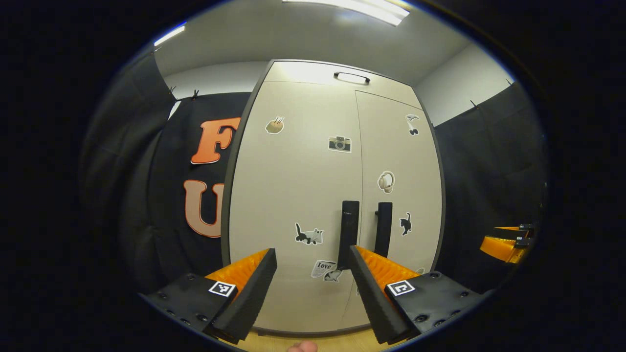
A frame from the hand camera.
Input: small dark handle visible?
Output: Yes.
